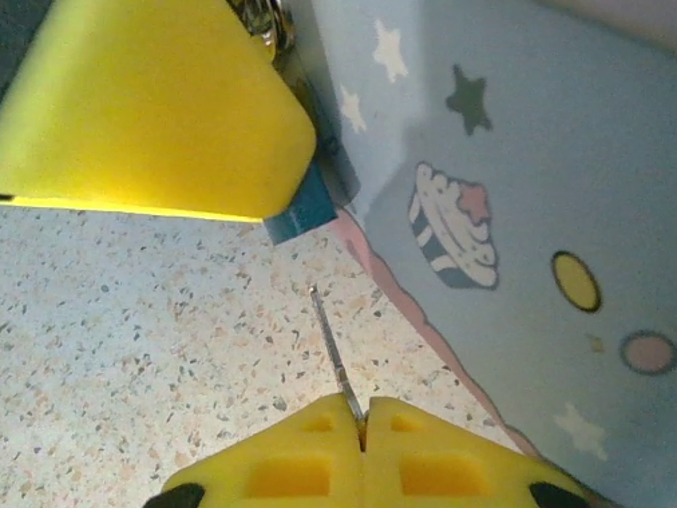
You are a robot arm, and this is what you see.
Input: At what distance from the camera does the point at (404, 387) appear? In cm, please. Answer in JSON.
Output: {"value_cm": 14}
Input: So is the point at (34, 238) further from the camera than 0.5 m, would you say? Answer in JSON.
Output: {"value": false}
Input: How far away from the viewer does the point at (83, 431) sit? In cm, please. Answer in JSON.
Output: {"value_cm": 17}
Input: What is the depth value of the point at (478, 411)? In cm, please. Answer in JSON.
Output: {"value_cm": 13}
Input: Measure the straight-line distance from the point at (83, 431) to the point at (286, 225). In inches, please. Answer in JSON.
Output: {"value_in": 5}
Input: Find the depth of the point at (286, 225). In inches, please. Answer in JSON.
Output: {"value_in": 3}
